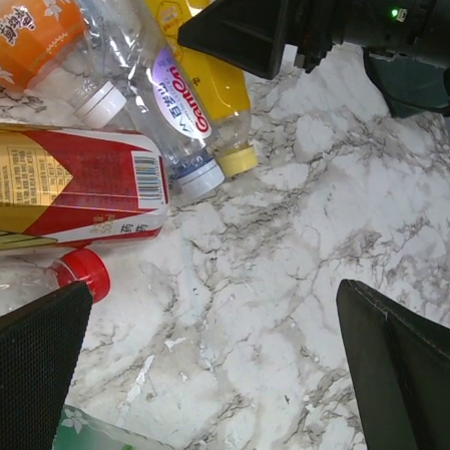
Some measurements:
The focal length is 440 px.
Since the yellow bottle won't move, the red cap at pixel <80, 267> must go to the right in the image to meet it.
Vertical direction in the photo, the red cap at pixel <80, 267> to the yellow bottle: up.
